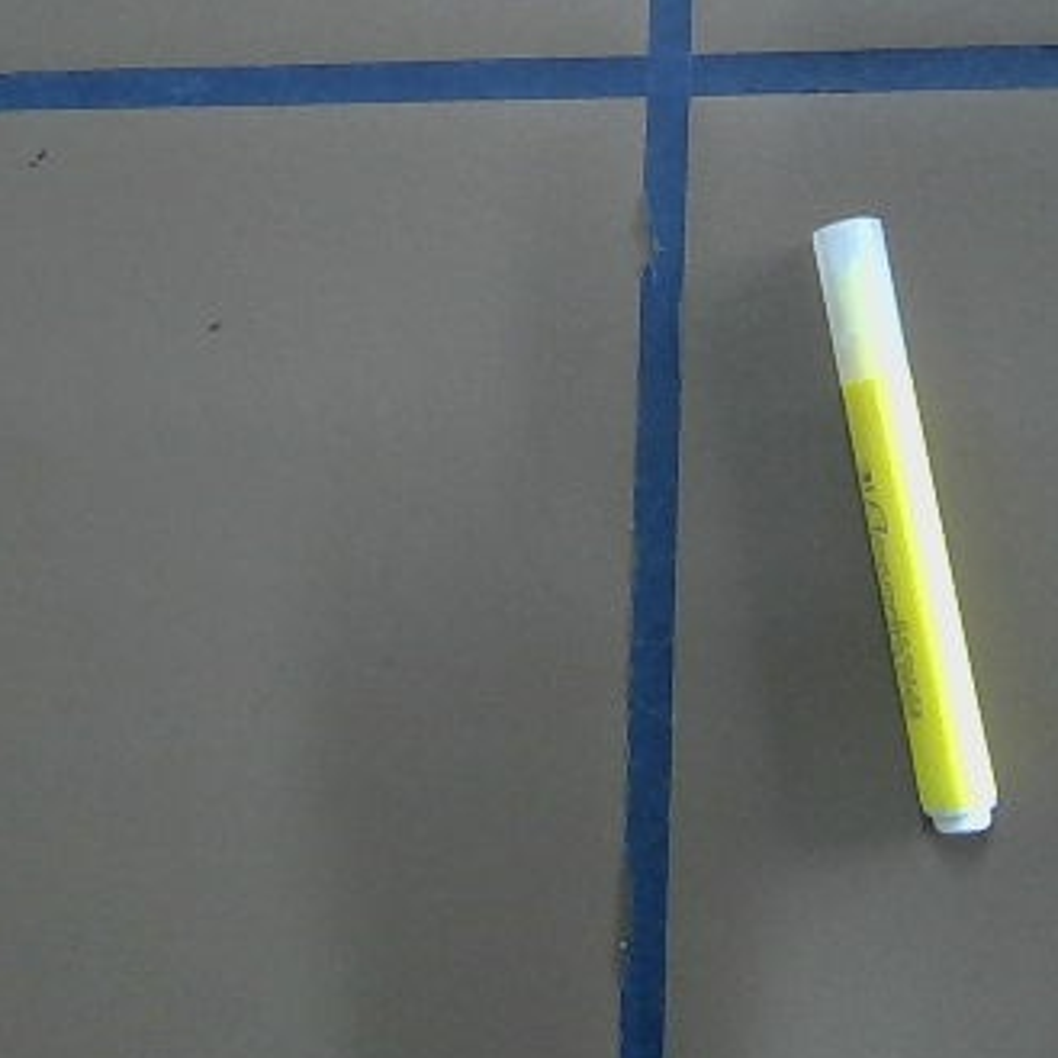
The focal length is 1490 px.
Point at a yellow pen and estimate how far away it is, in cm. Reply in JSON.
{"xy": [905, 525], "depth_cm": 31.9}
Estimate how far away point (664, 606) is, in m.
0.338
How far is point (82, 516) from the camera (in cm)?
36.3
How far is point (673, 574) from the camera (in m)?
0.338
